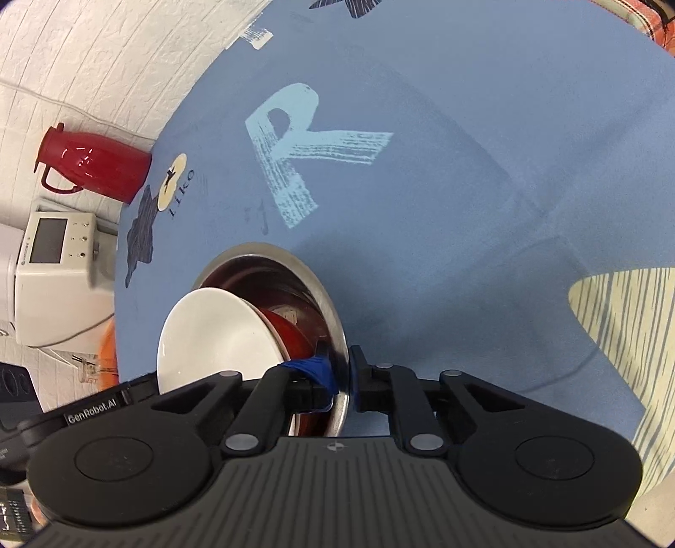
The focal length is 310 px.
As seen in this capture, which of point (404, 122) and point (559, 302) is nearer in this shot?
point (559, 302)

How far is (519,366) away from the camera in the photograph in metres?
0.143

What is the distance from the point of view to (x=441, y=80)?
20.3 centimetres

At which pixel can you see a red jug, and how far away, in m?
(96, 163), 0.523 m

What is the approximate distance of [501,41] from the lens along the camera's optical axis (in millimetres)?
175

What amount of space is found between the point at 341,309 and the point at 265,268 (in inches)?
3.03

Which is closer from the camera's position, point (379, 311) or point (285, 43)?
point (379, 311)

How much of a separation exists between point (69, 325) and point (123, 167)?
52.1 cm

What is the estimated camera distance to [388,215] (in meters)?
0.210

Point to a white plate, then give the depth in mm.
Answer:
(211, 337), 157 mm

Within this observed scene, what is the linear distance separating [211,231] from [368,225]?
0.698ft

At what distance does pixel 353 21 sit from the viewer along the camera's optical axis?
286 millimetres

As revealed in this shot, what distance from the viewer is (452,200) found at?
0.606 ft

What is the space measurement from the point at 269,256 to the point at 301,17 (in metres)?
0.447

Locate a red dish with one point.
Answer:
(291, 337)

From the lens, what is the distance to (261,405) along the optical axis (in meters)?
0.071

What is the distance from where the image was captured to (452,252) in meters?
0.179

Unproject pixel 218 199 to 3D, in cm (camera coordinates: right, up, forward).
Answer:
(-14.2, 9.0, 35.3)

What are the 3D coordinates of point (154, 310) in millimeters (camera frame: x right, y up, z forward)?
(-274, -54, 413)

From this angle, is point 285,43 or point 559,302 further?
point 285,43
